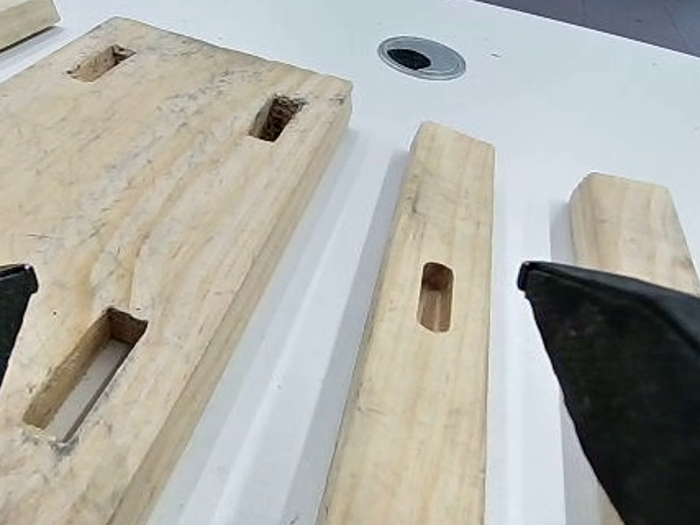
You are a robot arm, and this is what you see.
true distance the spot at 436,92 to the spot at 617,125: 109 millimetres
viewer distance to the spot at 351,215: 222 millimetres
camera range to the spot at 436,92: 311 millimetres
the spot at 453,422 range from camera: 141 millimetres
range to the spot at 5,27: 247 millimetres
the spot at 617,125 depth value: 322 millimetres
